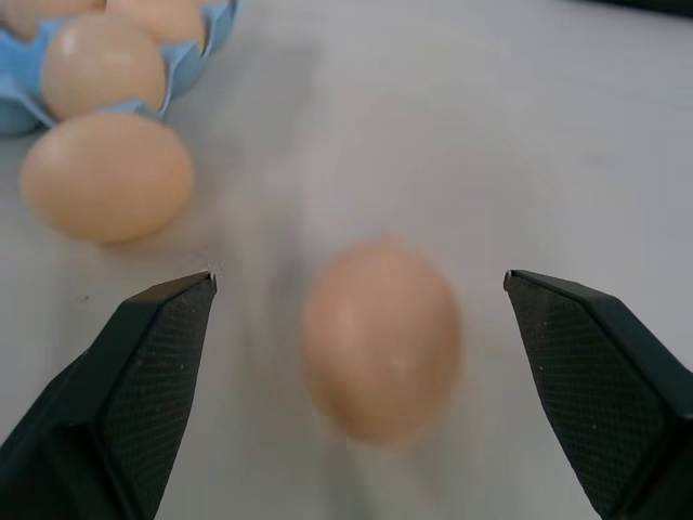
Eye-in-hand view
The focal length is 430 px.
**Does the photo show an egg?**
yes

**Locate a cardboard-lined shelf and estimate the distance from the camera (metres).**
I don't see a cardboard-lined shelf.

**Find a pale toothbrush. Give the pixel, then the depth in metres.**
I can't find the pale toothbrush in this picture.

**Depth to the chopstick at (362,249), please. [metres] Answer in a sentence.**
The camera can't see the chopstick from here.

